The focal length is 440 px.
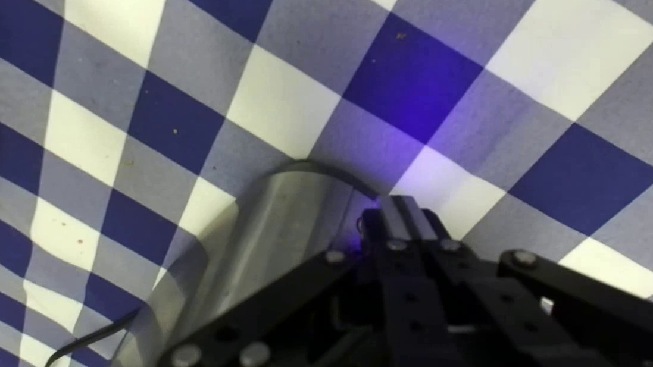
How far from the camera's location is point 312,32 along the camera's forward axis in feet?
0.607

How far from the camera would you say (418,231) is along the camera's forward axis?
0.469 feet

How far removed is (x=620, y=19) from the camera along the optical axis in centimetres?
16.0

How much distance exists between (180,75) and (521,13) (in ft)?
0.495

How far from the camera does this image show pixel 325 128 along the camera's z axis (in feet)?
0.681

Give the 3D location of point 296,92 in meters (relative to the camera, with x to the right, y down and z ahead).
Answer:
(-0.014, -0.042, 0.201)

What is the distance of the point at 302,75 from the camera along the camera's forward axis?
7.72 inches

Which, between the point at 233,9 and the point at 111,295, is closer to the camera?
the point at 233,9

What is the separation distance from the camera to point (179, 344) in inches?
3.43

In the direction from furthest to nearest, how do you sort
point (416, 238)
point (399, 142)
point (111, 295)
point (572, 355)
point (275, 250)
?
point (111, 295)
point (399, 142)
point (275, 250)
point (416, 238)
point (572, 355)

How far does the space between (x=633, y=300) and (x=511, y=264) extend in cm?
2.8

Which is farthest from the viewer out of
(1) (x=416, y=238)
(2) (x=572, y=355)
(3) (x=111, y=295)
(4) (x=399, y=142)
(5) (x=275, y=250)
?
(3) (x=111, y=295)

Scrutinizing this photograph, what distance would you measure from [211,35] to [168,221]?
0.394 ft

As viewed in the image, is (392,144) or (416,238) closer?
(416,238)

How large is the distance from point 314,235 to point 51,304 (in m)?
0.269

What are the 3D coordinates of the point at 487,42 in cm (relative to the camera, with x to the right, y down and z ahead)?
(6.3, -5.6, 17.3)

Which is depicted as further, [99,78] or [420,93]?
[99,78]

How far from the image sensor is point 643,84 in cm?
17.0

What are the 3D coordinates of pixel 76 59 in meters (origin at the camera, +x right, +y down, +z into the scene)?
(-0.126, -0.063, 0.216)

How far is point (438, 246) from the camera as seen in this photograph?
0.432 ft

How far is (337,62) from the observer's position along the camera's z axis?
190 millimetres

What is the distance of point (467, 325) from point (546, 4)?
12.4 centimetres

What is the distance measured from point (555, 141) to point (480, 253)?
0.223 feet
